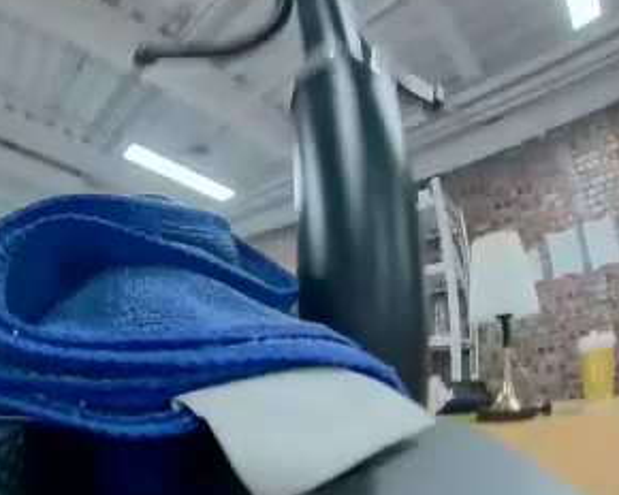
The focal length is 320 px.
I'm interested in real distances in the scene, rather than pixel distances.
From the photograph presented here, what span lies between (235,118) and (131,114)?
1112 millimetres

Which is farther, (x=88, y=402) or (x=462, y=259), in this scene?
(x=462, y=259)

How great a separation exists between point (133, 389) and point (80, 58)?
2749 mm

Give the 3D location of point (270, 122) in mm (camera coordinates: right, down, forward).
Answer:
(-258, -954, 2408)

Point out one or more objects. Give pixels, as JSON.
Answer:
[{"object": "pole", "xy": [346, 201]}, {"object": "cloth", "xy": [120, 329]}]

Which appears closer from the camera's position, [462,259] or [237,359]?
[237,359]

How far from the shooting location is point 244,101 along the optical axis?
2.224 metres

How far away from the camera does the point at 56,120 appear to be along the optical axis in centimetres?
233.1

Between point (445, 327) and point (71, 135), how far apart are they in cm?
360.8

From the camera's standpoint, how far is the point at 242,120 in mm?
2211

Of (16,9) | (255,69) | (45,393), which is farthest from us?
(255,69)

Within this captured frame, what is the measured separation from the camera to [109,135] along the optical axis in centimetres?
267.9

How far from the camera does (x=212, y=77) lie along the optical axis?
200.2cm

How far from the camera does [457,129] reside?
2341mm

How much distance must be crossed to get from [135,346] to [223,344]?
0.84 inches

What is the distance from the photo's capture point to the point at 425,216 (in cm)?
213.7

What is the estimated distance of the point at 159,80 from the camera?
175.2cm

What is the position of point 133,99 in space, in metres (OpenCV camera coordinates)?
(-1.403, -1.272, 2.253)
